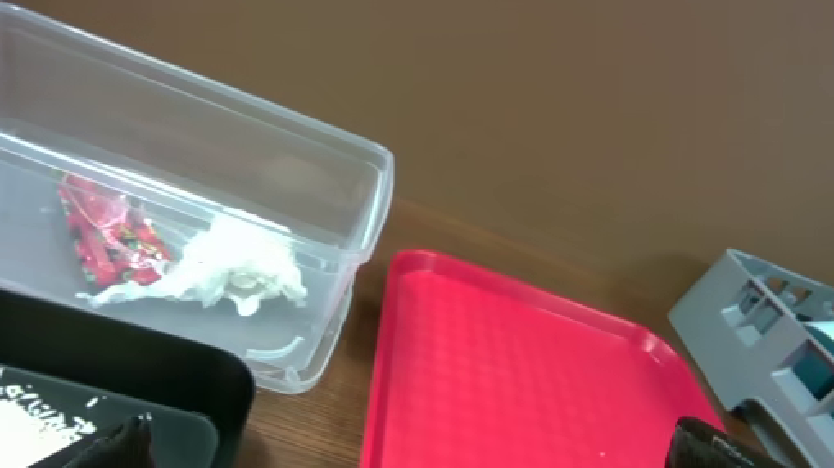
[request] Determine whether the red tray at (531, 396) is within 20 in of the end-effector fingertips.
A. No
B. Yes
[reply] B
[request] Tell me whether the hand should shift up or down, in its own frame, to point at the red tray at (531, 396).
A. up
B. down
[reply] B
